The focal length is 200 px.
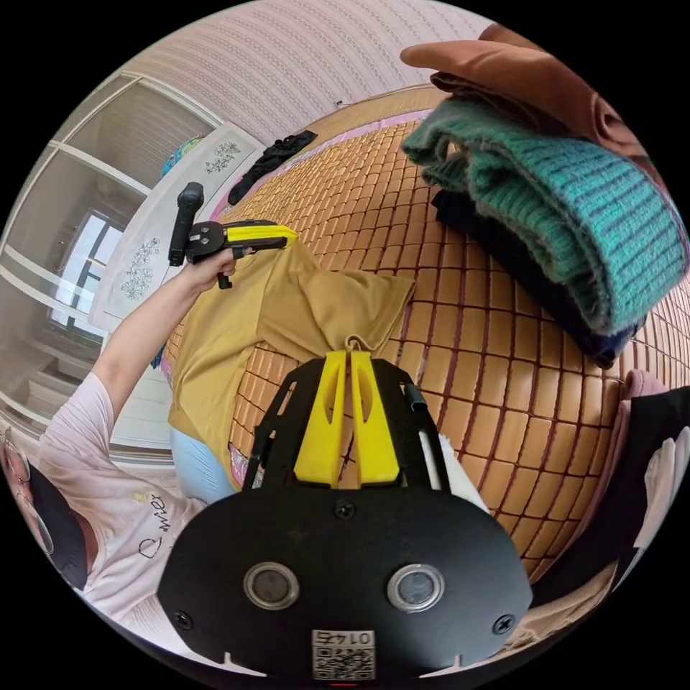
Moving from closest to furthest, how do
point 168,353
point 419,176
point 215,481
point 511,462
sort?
point 511,462, point 419,176, point 215,481, point 168,353

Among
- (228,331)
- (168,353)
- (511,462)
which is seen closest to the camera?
(511,462)

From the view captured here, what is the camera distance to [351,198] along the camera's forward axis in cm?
29.1

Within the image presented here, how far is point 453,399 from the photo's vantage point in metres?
0.147

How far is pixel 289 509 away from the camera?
0.043 meters

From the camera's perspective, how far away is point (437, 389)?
15.6 centimetres

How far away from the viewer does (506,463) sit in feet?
0.365

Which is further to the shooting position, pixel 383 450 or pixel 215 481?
pixel 215 481

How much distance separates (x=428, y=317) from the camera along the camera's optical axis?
0.176m

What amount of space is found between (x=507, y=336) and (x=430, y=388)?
0.081m

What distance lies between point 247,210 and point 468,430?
89.5cm

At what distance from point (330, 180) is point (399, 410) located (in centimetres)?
49.7

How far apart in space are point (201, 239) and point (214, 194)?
4.940ft

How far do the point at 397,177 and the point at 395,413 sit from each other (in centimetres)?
36.7

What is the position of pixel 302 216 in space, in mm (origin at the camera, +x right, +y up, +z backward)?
(-91, 280, -357)

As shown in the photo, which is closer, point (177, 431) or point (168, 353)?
point (177, 431)

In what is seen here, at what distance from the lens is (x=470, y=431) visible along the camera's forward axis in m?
0.133

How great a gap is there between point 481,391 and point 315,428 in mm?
135

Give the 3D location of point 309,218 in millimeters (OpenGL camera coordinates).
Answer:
(-74, 262, -341)

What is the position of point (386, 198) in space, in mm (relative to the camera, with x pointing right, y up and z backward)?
(60, 235, -252)

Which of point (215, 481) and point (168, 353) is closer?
point (215, 481)

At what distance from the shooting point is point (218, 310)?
1.329ft

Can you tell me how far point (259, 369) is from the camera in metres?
0.280
